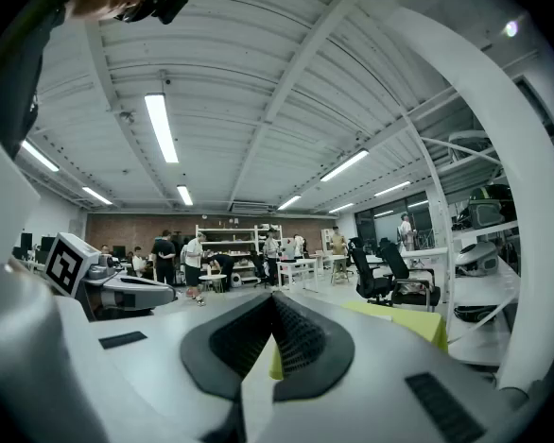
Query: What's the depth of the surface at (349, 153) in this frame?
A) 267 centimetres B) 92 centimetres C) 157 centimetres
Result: A
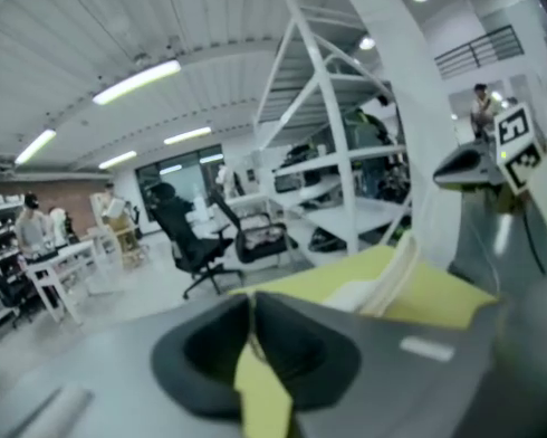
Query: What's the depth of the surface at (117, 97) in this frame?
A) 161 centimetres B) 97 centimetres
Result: A
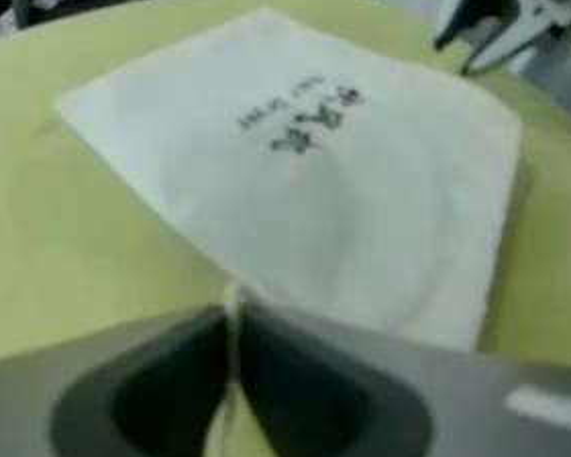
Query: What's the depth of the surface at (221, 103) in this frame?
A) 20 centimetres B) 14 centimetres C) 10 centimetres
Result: A
